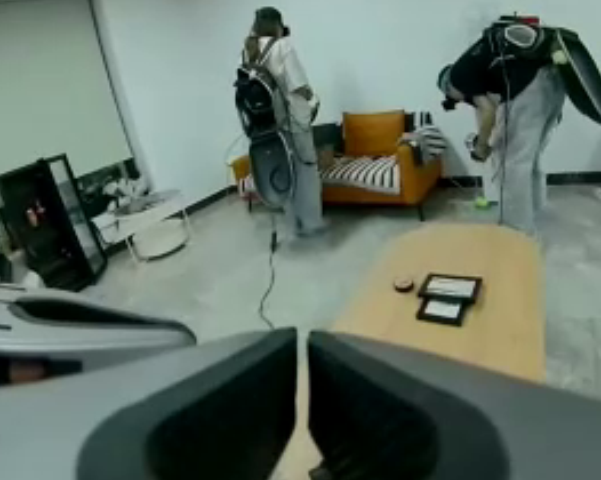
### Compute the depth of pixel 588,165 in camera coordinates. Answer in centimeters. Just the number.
182

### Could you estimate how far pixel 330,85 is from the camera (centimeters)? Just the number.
259

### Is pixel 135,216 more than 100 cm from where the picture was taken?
Yes.

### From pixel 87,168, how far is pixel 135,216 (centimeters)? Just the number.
74

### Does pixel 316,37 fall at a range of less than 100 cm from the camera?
No.

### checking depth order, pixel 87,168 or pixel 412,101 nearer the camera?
pixel 412,101

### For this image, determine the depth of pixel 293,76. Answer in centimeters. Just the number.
180

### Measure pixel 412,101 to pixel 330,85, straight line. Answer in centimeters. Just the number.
70

